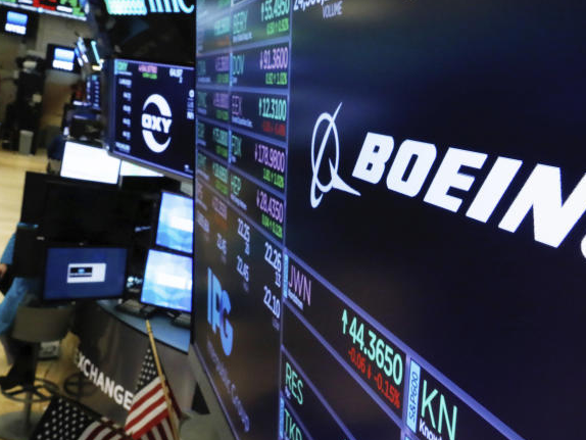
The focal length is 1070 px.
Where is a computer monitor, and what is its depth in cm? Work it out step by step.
Location: (152, 114)
Edge pixels: (134, 60), (176, 175)
Apparent size = √((176 − 134)² + (175 − 60)²) = 122 px
Physical size ≈ 51.4 cm
Depth = focal length × physical size ÷ apparent size = 1070 × 51.4 ÷ 122 = 450.8 cm
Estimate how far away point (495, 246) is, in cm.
191.7
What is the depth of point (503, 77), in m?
1.908
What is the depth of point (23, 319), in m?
6.278
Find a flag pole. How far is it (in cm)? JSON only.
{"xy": [165, 391], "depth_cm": 361.9}
